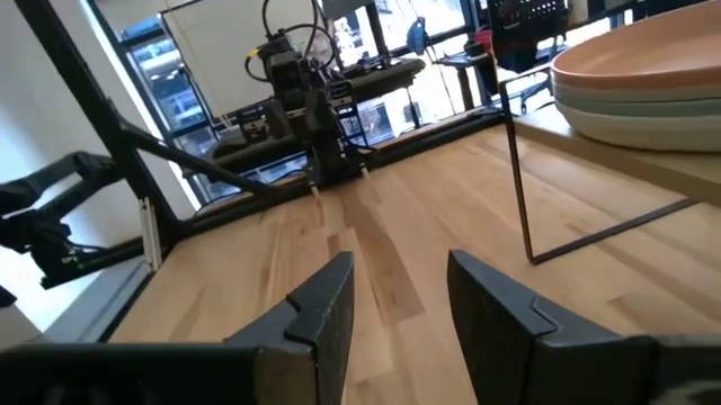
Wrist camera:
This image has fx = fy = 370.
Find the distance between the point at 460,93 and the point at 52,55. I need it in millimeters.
Approximately 2625 mm.

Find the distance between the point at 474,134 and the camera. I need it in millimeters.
It's 768 mm away.

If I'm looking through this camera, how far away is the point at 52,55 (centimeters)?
58.1 cm from the camera.

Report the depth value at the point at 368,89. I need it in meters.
I'd say 1.057 m.

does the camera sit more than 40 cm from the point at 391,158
Yes

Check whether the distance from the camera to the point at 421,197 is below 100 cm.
Yes

